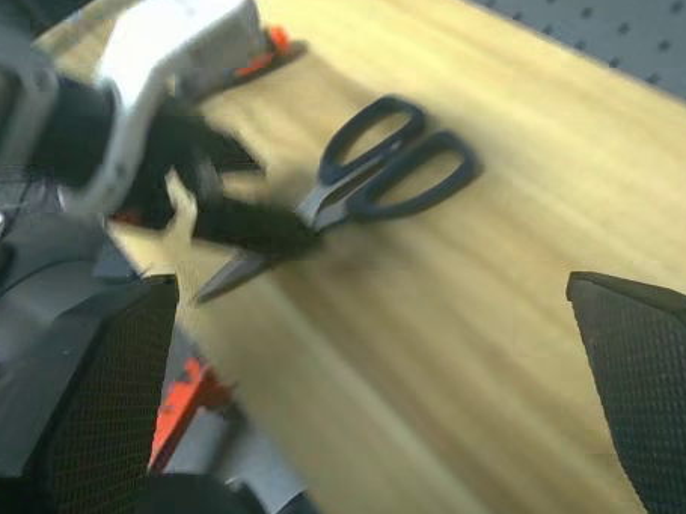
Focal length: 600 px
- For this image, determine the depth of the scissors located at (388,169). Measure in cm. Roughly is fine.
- 34 centimetres
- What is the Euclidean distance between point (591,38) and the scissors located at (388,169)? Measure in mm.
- 139 millimetres
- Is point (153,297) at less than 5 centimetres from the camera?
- no
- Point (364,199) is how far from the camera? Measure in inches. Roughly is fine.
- 13 inches
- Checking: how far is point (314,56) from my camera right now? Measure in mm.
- 411 millimetres
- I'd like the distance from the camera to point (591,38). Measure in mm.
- 343 millimetres
